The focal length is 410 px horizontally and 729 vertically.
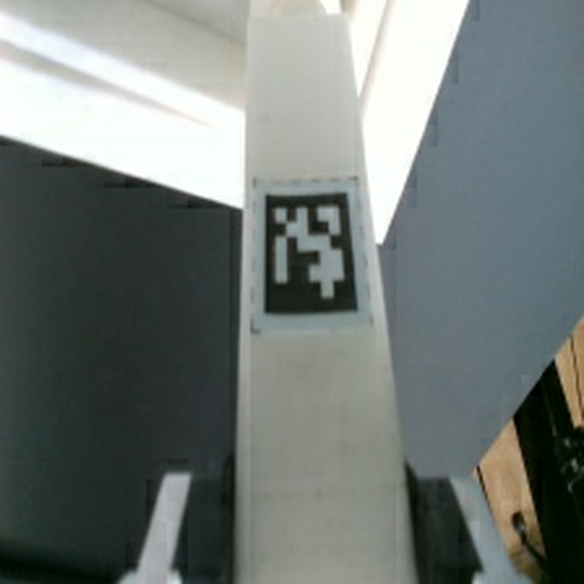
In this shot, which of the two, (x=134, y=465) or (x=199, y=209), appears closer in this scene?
(x=199, y=209)

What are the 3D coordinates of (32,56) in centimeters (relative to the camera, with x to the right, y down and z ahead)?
(-9.3, -4.6, 14.6)

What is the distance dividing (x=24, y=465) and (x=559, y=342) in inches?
15.43

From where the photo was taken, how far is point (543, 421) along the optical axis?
1.808 feet

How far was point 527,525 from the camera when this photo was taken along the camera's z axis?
201.7 cm

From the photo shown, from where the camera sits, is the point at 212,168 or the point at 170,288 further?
the point at 170,288

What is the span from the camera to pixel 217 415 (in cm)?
29.7

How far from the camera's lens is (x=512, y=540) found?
82.70 inches

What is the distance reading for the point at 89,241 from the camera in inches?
8.73

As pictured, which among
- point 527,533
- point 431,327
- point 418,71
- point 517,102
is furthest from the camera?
point 527,533

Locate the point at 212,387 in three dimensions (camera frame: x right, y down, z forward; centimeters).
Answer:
(-5.7, 3.9, 28.2)

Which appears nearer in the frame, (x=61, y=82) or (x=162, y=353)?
(x=61, y=82)

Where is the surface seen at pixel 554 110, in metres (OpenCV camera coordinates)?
(0.120, -0.046, 0.193)

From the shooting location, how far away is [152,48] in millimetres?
156

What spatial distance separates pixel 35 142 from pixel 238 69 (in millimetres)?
79

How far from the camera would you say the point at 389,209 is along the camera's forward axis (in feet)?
0.580

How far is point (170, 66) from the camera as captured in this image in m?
0.155

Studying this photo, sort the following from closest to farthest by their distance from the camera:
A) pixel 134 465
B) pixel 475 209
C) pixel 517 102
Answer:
1. pixel 517 102
2. pixel 475 209
3. pixel 134 465

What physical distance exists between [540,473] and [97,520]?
0.556 meters

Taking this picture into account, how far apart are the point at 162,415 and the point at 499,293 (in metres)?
0.228

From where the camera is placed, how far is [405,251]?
230 millimetres

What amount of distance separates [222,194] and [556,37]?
0.147m

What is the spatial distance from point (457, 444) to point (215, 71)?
0.255 metres
